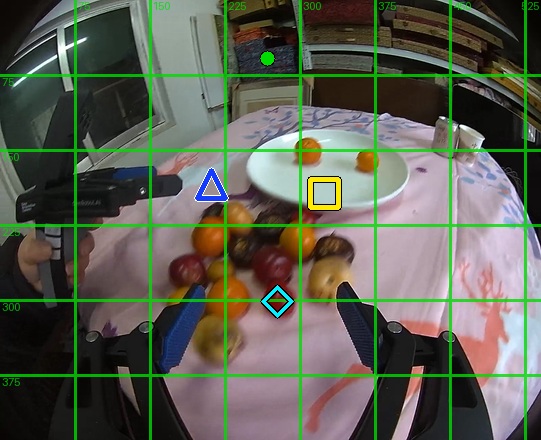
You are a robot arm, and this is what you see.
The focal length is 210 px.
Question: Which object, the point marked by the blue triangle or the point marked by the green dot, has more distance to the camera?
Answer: That's the point marked by the green dot.

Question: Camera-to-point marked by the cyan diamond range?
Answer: Roughly 162mm.

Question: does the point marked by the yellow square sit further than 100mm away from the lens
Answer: yes

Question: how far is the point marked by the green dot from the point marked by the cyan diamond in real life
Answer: Around 1656mm, point to point.

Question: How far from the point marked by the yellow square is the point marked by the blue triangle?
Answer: About 196mm, straight-line.

